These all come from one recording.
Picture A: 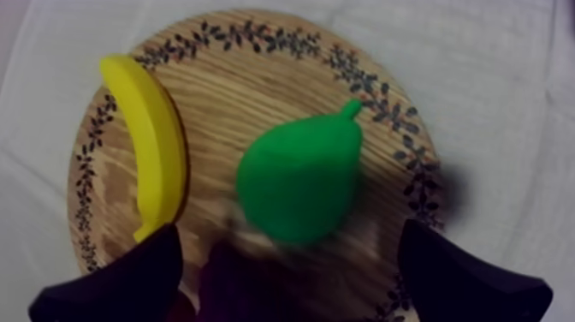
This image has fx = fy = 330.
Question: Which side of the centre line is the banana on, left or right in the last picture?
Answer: left

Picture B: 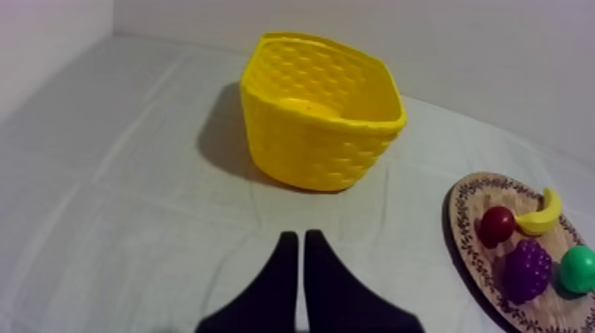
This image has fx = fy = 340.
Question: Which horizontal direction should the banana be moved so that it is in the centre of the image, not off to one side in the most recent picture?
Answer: left

